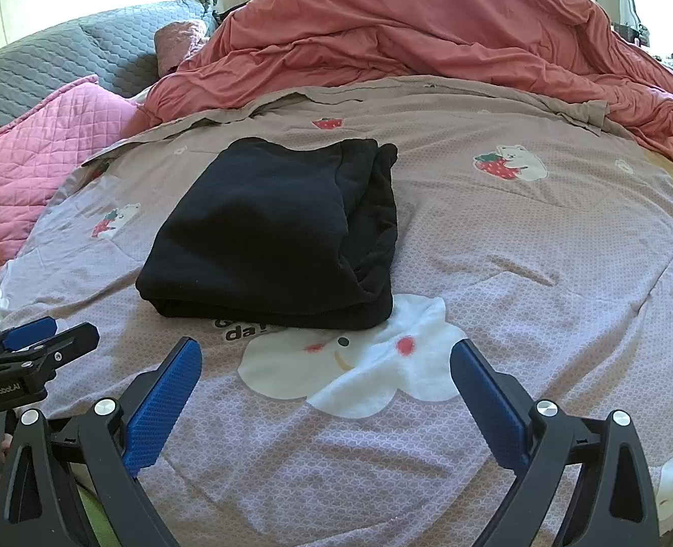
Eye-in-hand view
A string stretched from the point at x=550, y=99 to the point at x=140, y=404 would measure 70.1 cm.
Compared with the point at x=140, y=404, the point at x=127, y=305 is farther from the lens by 18.0 cm.
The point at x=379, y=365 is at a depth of 16.9 cm.
